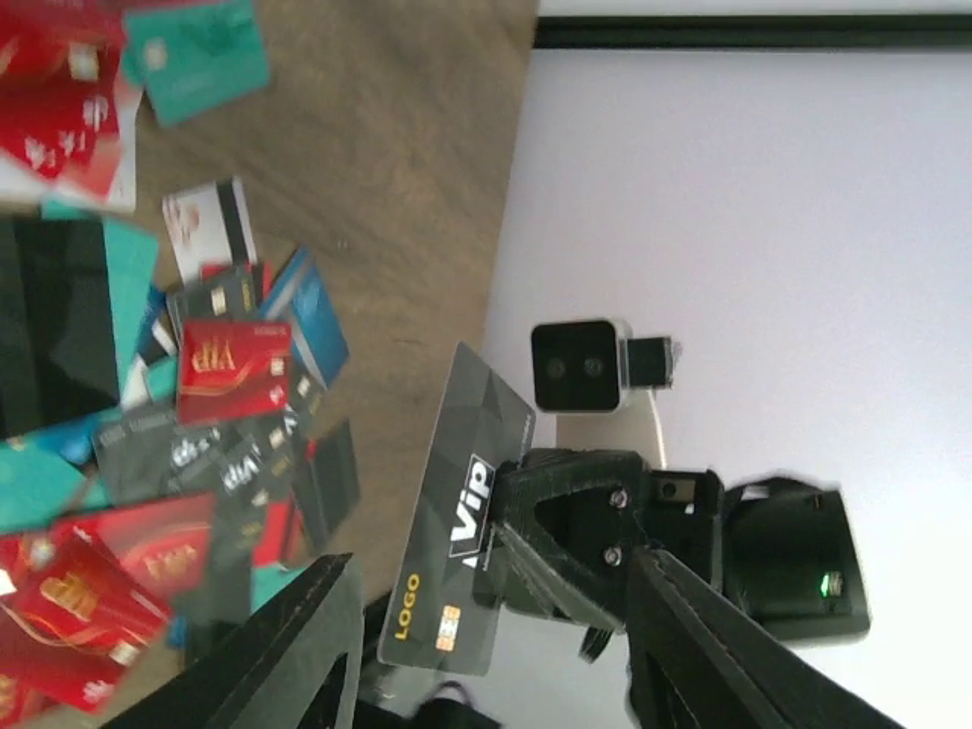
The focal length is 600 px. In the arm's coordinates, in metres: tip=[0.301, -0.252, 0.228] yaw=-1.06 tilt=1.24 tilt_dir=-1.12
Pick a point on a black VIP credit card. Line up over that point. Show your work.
Black VIP credit card: pixel (463, 517)
Going straight down, the gripper lands: left of the image
Gap right in the image ≈ 0.055 m
Gap up in the image ≈ -0.040 m
Image right, in the arm's axes = (cos(yaw), sin(yaw)) = (cos(-1.06), sin(-1.06)) = (0.489, -0.872)
Image up, in the arm's axes = (-sin(yaw), cos(yaw)) = (0.872, 0.489)
Move = gap right × image right + gap up × image up = 0.055 × (0.489, -0.872) + (-0.040) × (0.872, 0.489) = (-0.008, -0.068) m
New position = tip + move = (0.301, -0.252) + (-0.008, -0.068) = (0.293, -0.320) m
Length of the move = √((-0.008)² + (-0.068)²) = 0.068 m
Lined up before moving (within 0.02 m)? 0.068 ≥ 0.02, so no
